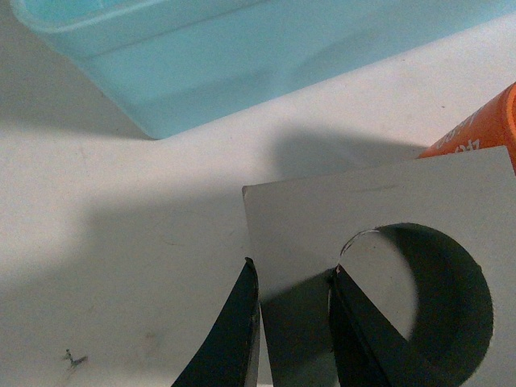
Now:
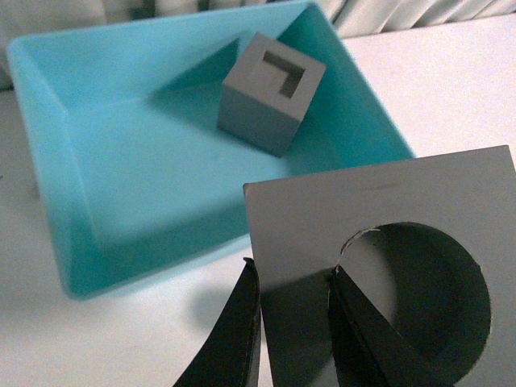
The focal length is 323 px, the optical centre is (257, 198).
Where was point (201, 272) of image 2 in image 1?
[283, 103]
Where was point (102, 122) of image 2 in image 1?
out of view
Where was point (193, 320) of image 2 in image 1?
[275, 172]
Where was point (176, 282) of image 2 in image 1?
[244, 117]
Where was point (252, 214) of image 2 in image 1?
moved
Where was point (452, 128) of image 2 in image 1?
out of view
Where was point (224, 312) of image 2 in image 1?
on the gripper
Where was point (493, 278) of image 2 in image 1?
moved
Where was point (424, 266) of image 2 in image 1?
moved
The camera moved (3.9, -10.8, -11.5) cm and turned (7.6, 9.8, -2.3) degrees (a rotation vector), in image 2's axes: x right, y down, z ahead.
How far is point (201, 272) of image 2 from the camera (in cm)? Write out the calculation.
Same point in image 1: (283, 103)
Lens distortion: small
With the camera's turn undone = (283, 103) rotated by (-7.6, -9.8, 2.3) degrees = (230, 148)
Shift in y = 148 - 272 = -124 px
Pixels from centre = 148 - 198 = -50 px
Depth = (focal length * move down - pixels from centre * move ahead) / shift = (323 * (-10.8) - (-50) * (-11.5)) / (-124) = (-3488.4 - 575) / (-124) = -4063.4 / (-124) = 32.8 cm
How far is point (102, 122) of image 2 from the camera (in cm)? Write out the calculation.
Same point in image 1: out of view, so can't triangulate
Depth ≈ 36.3 cm
